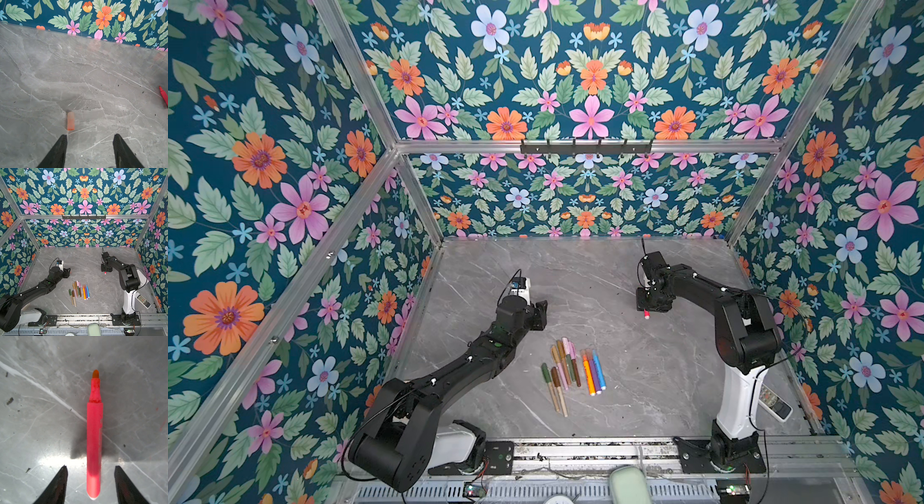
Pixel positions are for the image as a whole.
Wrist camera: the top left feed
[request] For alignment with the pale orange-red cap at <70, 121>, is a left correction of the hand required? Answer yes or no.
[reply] Yes
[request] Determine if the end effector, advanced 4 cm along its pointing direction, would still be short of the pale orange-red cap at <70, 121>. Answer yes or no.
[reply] Yes
